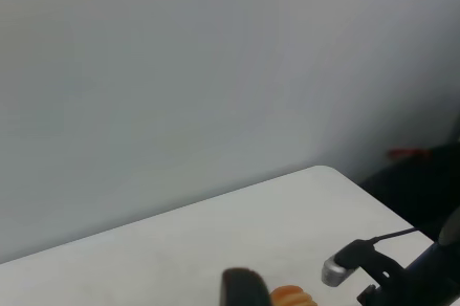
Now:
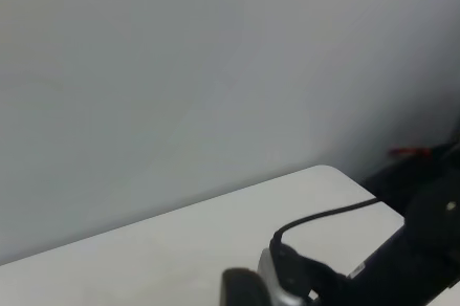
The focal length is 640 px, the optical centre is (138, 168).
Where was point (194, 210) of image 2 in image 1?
[192, 210]
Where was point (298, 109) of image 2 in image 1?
[296, 109]
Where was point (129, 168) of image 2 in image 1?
[127, 167]
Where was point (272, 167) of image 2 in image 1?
[271, 167]
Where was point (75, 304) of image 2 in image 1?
[73, 304]
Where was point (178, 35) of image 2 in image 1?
[177, 33]
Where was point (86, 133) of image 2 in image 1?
[84, 132]
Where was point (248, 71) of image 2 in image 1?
[247, 71]
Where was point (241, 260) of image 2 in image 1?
[239, 260]
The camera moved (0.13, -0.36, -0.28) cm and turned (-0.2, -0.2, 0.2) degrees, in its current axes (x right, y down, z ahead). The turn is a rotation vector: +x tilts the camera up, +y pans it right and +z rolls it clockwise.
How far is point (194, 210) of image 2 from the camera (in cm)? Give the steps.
Same point in image 1: (192, 210)
Lens distortion: small
Without the rotation = (192, 210) rotated by (0.2, 0.2, -0.2) degrees = (194, 208)
Disparity in y = 208 - 210 = -2 px, too small to triangulate
Estimated depth ≈ 97.8 cm
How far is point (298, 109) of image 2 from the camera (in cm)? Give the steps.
Same point in image 1: (296, 109)
Lens distortion: small
Without the rotation = (296, 109) rotated by (0.2, 0.2, -0.2) degrees = (298, 106)
Disparity in y = 106 - 109 = -3 px, too small to triangulate
Estimated depth ≈ 95.0 cm
